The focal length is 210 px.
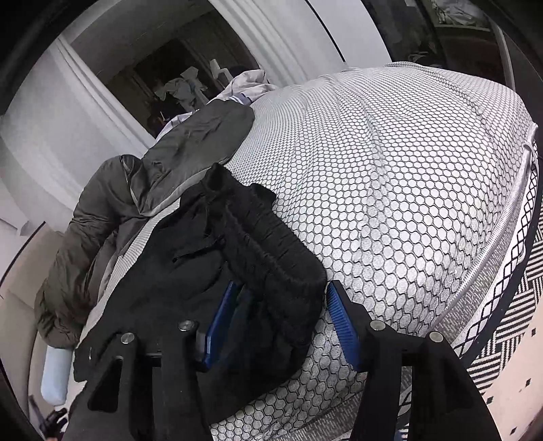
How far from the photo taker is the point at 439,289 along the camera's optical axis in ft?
0.327

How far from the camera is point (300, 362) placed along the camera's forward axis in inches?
4.83

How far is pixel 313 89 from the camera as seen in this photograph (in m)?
0.485

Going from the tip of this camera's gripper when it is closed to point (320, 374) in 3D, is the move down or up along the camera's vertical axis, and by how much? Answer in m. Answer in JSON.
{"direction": "down", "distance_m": 0.054}

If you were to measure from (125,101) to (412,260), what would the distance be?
3497mm

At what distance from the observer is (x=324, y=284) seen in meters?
0.132

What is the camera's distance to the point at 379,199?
6.26 inches

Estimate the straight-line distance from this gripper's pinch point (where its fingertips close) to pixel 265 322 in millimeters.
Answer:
33

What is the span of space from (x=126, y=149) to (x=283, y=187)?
1700mm

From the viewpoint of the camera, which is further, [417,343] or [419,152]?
[419,152]

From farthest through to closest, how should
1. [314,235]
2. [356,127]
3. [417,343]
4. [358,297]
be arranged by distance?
[356,127]
[314,235]
[358,297]
[417,343]

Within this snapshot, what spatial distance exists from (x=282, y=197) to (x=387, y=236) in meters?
0.138

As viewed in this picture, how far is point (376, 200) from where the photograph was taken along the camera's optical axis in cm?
16.0

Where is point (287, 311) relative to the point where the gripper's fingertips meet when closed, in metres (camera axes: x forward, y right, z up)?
(0.004, 0.004, -0.015)

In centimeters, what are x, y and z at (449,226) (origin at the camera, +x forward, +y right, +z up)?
(11.0, 11.7, 0.5)

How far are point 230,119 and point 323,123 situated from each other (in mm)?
543

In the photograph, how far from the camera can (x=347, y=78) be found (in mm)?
396

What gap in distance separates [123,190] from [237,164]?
560 mm

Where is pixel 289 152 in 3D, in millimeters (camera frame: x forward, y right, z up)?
(313, 16, 128)

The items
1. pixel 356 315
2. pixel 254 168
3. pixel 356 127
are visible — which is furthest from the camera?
pixel 254 168

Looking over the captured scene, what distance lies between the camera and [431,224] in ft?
0.391

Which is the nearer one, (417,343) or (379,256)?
(417,343)

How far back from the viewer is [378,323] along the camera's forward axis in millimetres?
76

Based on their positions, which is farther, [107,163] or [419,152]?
[107,163]

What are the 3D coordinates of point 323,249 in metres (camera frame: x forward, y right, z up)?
(0.166, 0.035, -0.013)

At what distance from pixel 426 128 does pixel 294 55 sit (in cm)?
175.7

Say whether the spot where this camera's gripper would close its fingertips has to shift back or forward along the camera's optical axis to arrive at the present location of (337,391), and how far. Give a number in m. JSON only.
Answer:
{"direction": "back", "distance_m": 0.030}
